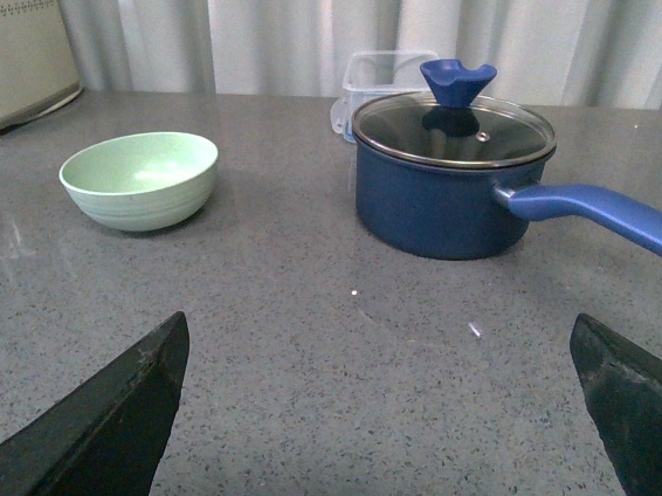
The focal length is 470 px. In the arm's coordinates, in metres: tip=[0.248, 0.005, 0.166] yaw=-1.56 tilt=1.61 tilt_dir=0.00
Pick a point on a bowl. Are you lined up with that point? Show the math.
Bowl: pixel (140, 180)
Where the gripper would land if it went straight down: below the image
Gap right in the image ≈ -0.202 m
Gap up in the image ≈ 0.350 m
Image right, in the arm's axes = (cos(yaw), sin(yaw)) = (cos(-1.56), sin(-1.56)) = (0.011, -1.000)
Image up, in the arm's axes = (-sin(yaw), cos(yaw)) = (1.000, 0.011)
Move = gap right · image right + gap up · image up = -0.202 · (0.011, -1.000) + 0.350 · (1.000, 0.011) = (0.348, 0.206) m
Target = tip + move = (0.248, 0.005) + (0.348, 0.206) = (0.596, 0.211) m
Length of the move = √(0.348² + 0.206²) = 0.404 m
Lined up (within 0.02 m)? 0.404 ≥ 0.02, so no
